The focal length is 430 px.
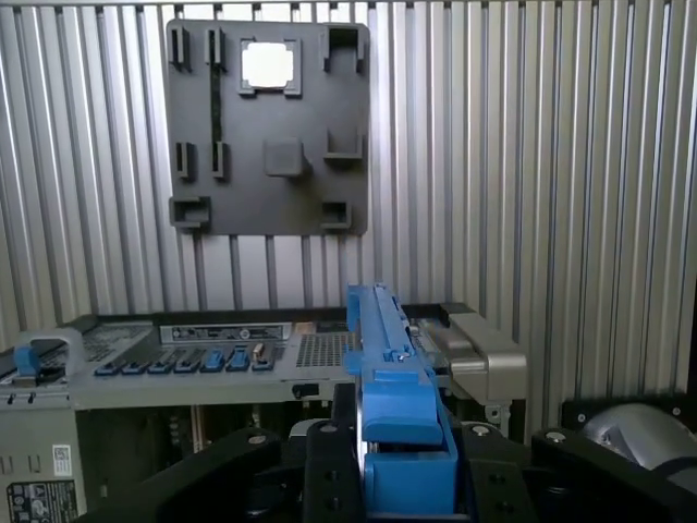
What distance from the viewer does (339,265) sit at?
47.9cm

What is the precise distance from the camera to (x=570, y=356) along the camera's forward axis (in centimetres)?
51.1

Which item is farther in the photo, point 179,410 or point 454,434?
point 179,410

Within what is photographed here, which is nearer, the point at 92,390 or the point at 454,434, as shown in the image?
the point at 454,434

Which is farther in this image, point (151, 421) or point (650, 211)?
point (650, 211)

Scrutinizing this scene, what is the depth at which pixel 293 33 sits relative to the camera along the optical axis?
0.441 metres

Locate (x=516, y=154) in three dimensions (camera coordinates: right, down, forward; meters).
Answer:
(0.187, -0.126, 0.476)

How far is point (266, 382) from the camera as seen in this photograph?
1.035 feet

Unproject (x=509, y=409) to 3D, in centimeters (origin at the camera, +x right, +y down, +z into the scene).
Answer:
(12.6, 11.1, 33.5)

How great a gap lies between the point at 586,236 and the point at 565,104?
0.151 metres

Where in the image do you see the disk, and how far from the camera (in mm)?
(384, 360), 136 mm

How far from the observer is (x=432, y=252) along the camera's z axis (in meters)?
0.484

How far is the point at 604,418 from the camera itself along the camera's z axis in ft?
1.659

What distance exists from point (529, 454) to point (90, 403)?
313mm

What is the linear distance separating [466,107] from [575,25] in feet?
0.492

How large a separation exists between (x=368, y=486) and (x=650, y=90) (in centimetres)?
56.1

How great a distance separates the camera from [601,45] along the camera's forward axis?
0.470m

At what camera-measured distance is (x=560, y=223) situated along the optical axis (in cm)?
48.7
